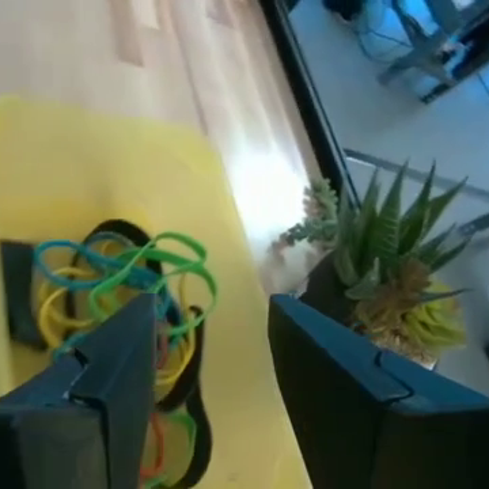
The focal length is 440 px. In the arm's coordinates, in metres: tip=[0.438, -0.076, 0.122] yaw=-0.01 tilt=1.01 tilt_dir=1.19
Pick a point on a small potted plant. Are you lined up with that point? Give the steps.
Small potted plant: pixel (387, 272)
Going straight down, the gripper lands at: (64, 409)
Offset right in the picture ~ 0.150 m
Offset up in the picture ~ 0.075 m
Picture right, in the arm's axes = (cos(yaw), sin(yaw)) = (cos(-0.01), sin(-0.01)) = (1.000, -0.010)
Picture up, in the arm's axes = (-sin(yaw), cos(yaw)) = (0.010, 1.000)
Move = offset right * picture right + offset up * picture up = 0.150 * (1.000, -0.010) + 0.075 * (0.010, 1.000) = (0.151, 0.073) m
Target = tip + move = (0.438, -0.076) + (0.151, 0.073) = (0.589, -0.003) m
Distance to move = sqrt(0.151**2 + 0.073**2) = 0.168 m
Lined up (within 0.02 m)? 0.168 >= 0.02, so no
